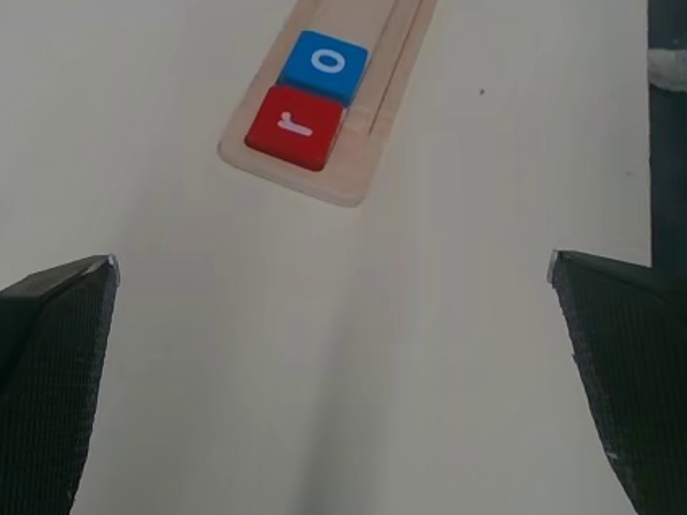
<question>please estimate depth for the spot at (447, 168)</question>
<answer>about 270 millimeters</answer>
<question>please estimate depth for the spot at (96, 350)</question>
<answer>about 90 millimeters</answer>
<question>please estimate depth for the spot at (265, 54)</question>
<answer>about 285 millimeters</answer>
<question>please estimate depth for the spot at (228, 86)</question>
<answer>about 273 millimeters</answer>
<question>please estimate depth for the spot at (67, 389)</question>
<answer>about 78 millimeters</answer>
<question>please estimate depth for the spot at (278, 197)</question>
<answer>about 249 millimeters</answer>
